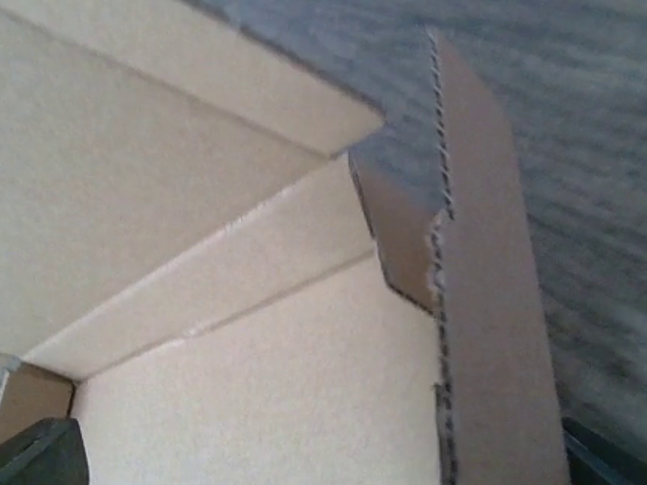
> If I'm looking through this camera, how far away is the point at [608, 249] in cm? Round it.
15 centimetres
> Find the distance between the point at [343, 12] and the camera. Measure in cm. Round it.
22 centimetres
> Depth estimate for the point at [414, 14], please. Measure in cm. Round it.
20 centimetres
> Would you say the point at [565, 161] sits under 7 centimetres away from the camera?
No
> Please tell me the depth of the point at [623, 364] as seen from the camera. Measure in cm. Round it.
14 centimetres
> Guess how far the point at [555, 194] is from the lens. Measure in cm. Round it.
16 centimetres
